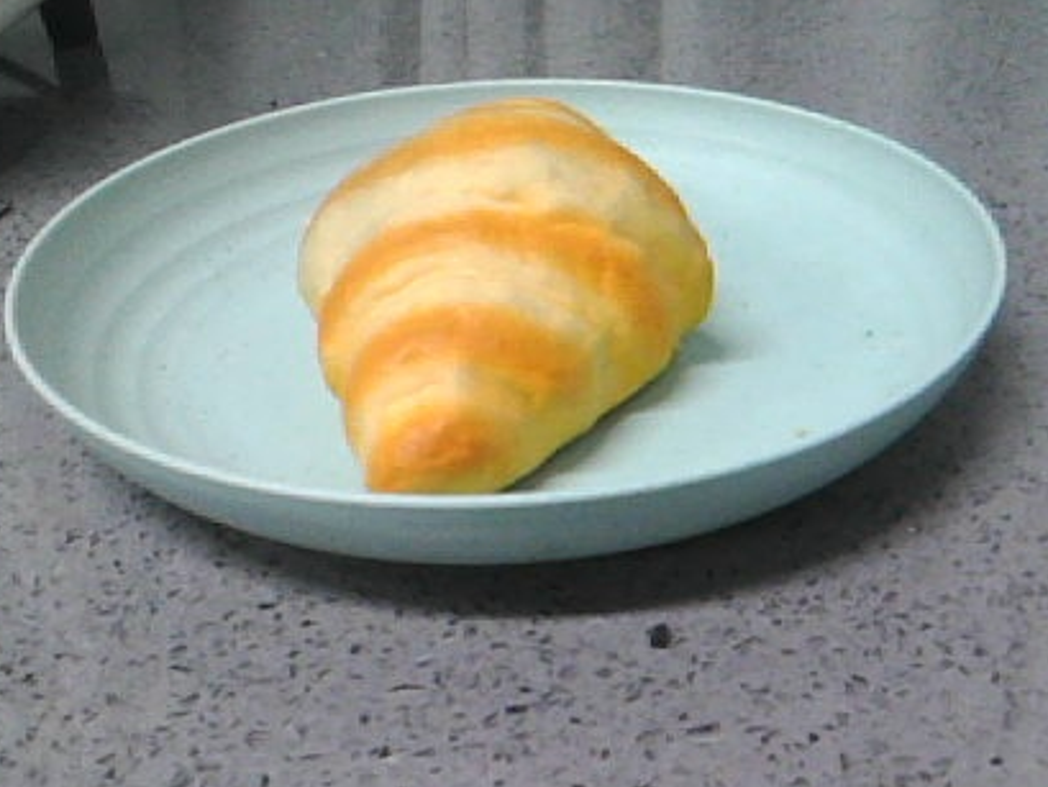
- Quick check: width of the glossy golden-orange croissant-shaped bread (inches)?
- 3.0in
- Work out how far the pale mint-green round plate is from the camera's viewpoint. Measure in inches.
- 11.1in
